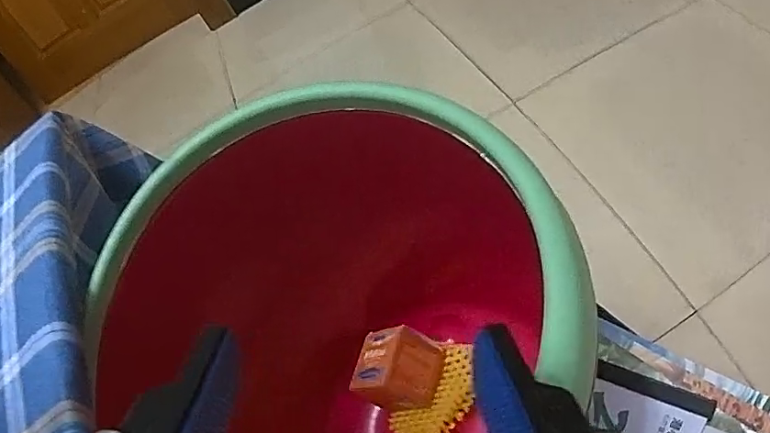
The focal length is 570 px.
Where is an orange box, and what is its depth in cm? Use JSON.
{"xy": [398, 370], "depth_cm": 38.8}
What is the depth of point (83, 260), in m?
0.292
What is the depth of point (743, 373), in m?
0.534
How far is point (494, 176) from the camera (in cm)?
21.8
